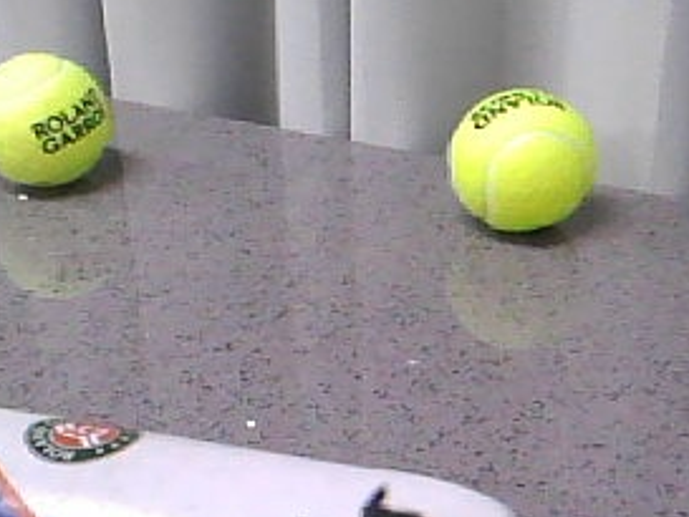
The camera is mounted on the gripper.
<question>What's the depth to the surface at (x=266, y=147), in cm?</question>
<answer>69.7 centimetres</answer>
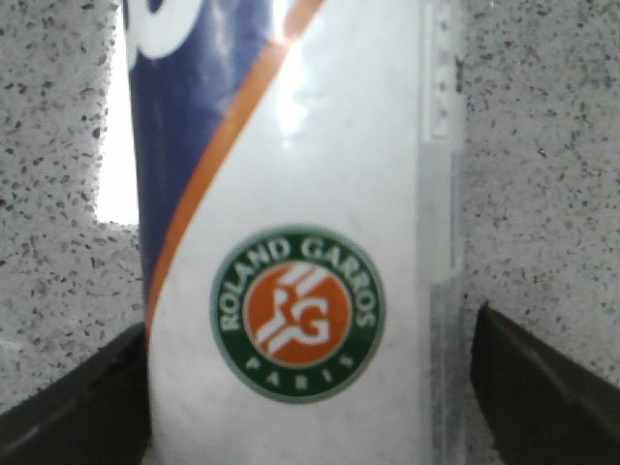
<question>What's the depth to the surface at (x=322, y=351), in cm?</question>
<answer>7.9 centimetres</answer>
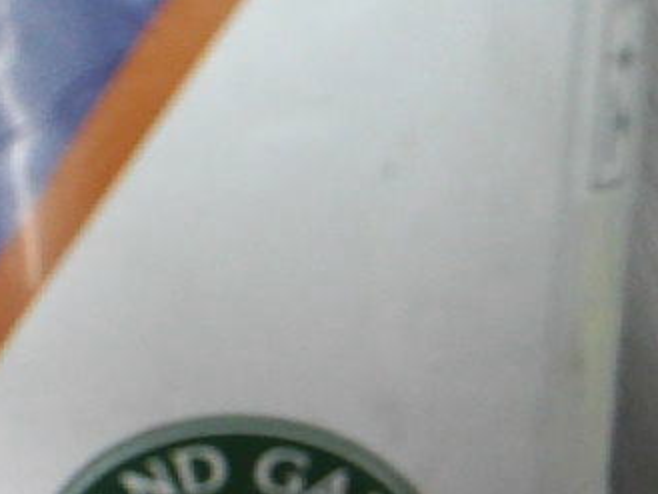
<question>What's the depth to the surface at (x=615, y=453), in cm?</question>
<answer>22.1 centimetres</answer>
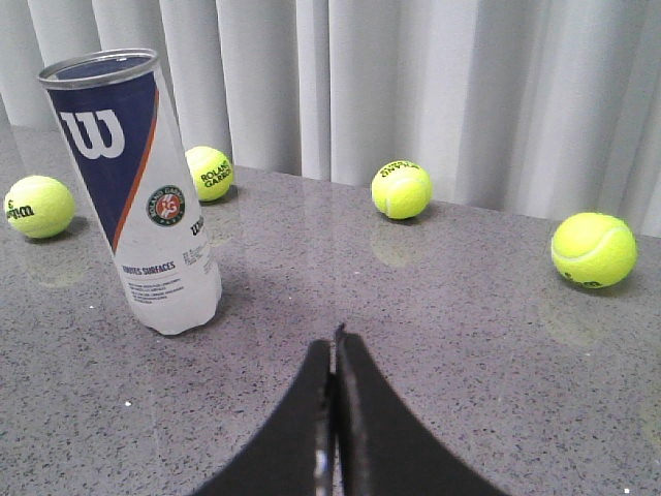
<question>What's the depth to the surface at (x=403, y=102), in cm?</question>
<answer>63.3 centimetres</answer>
